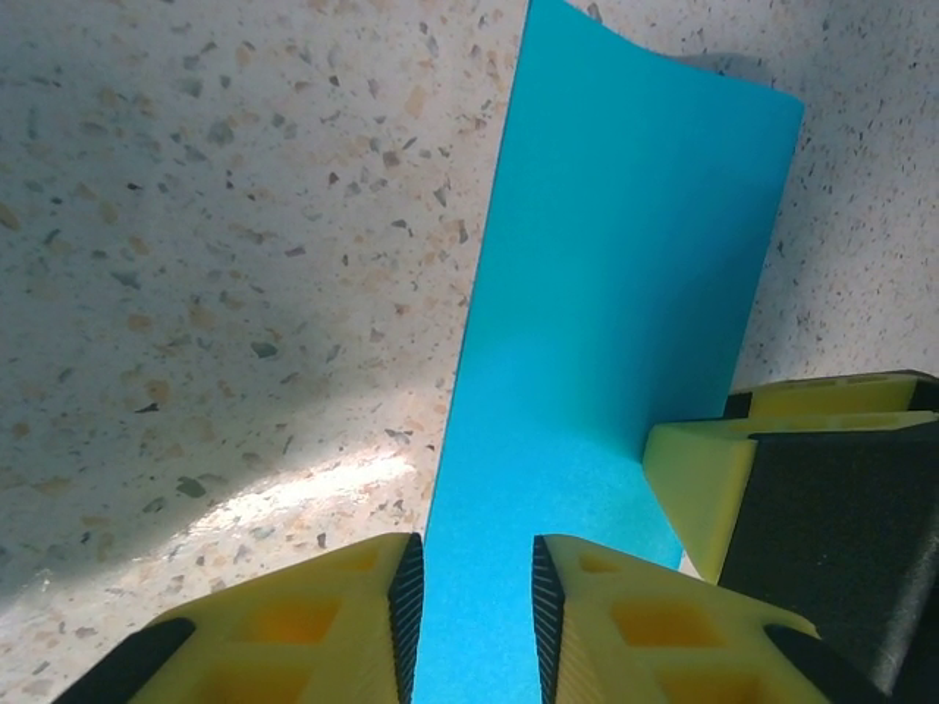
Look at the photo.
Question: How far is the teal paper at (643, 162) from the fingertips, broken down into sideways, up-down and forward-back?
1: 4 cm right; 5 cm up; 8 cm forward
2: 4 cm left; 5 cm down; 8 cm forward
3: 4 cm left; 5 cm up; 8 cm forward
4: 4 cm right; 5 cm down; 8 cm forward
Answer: 1

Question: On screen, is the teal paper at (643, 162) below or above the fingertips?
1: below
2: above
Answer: 2

